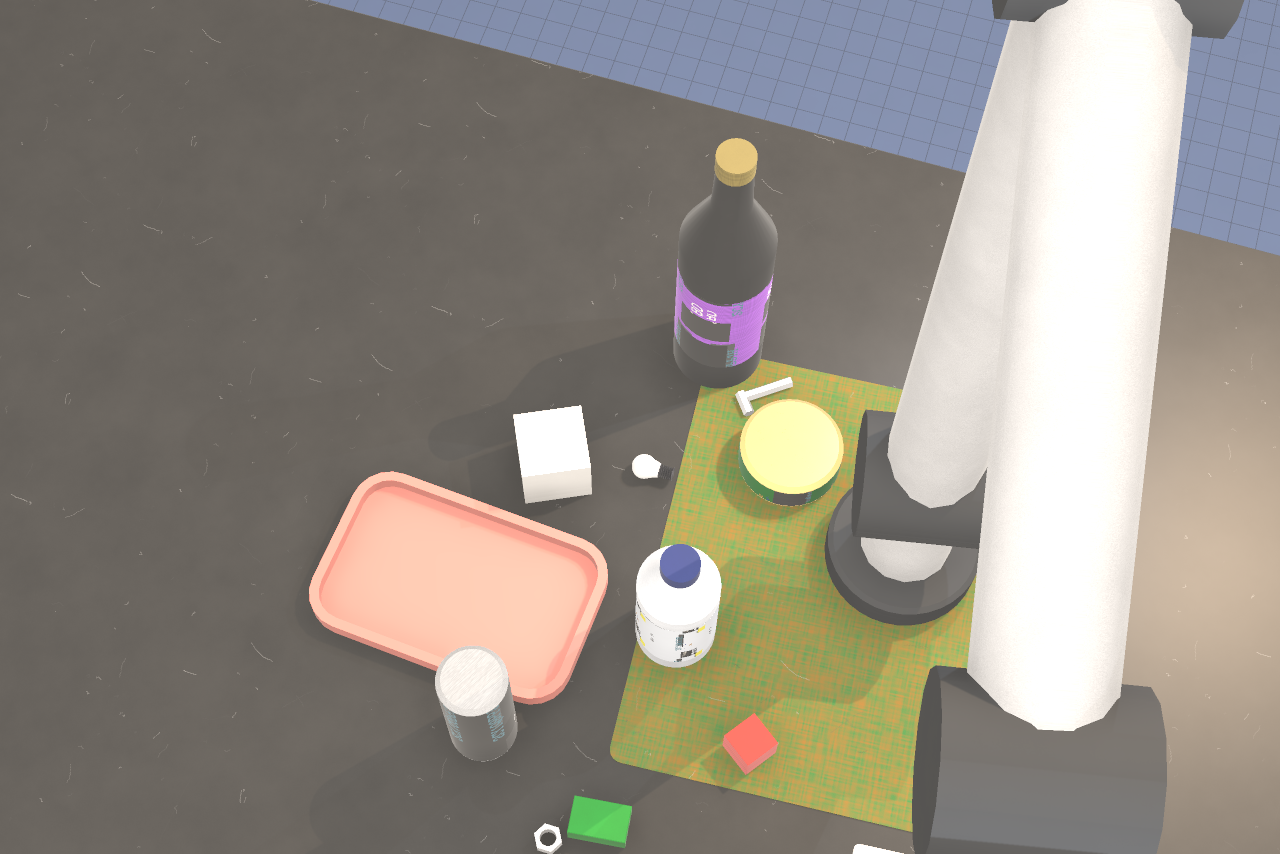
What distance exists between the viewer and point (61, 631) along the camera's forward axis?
149.3 cm

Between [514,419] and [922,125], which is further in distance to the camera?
[922,125]

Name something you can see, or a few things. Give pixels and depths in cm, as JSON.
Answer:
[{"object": "bottle", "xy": [724, 275], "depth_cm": 141.4}, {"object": "can", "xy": [790, 452], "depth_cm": 152.4}]

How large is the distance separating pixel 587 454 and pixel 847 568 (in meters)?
0.226

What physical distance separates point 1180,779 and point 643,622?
436 millimetres

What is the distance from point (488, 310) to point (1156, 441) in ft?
1.899

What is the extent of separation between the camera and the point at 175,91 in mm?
1710

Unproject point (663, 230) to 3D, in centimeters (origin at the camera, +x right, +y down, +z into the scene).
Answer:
(2.1, -17.4, 165.3)

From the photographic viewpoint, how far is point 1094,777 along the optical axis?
0.841 meters

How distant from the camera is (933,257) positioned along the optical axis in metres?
1.643

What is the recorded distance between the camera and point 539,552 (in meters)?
1.521

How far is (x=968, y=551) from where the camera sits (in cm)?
148.9

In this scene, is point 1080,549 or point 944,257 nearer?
point 1080,549

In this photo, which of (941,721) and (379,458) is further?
(379,458)

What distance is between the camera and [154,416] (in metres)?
1.573

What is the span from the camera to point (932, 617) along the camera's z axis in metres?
1.489

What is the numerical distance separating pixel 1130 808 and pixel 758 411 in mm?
735

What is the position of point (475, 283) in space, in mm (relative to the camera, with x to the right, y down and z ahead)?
(-143, -125, 1629)
